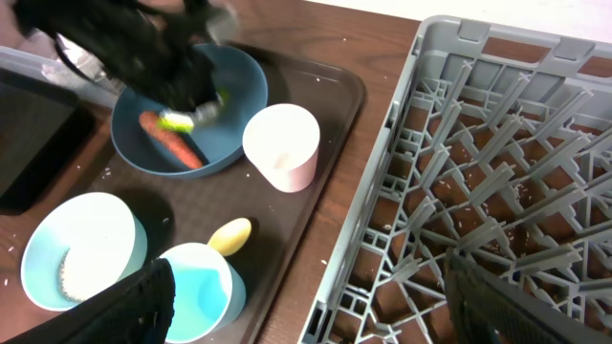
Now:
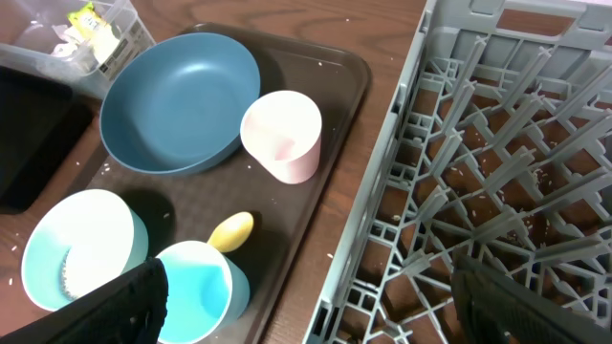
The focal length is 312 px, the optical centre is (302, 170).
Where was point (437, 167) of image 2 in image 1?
[426, 180]
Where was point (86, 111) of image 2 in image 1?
[89, 116]
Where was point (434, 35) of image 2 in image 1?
[425, 58]
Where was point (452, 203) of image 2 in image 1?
[440, 213]
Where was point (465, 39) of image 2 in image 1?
[453, 62]
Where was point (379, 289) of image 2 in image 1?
[370, 293]
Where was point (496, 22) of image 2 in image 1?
[481, 48]
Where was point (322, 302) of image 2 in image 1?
[318, 302]
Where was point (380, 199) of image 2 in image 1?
[372, 208]
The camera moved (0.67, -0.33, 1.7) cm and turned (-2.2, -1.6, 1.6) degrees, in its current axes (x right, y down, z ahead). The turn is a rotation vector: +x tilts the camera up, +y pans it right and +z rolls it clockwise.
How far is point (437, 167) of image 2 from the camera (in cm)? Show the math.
Same point in image 1: (426, 180)
Lens distortion: small
Without the rotation = (426, 180) rotated by (2.2, 1.6, -1.6) degrees = (436, 164)
Disparity in y = 164 - 167 = -3 px, too small to triangulate
Depth by eye ≈ 30.7 cm
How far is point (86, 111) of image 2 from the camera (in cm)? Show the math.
Same point in image 1: (89, 116)
Lens distortion: small
Without the rotation = (89, 116) rotated by (2.2, 1.6, -1.6) degrees = (99, 110)
Disparity in x = 99 - 86 = 13 px
Pixels from centre = 99 - 302 = -203 px
Depth = (focal length · move right - pixels from centre · move ahead) / disparity = (312 · 0.67 - (-203) · 1.7) / 13 = (209.04 - (-345.1)) / 13 = 554.14 / 13 = 42.6 cm
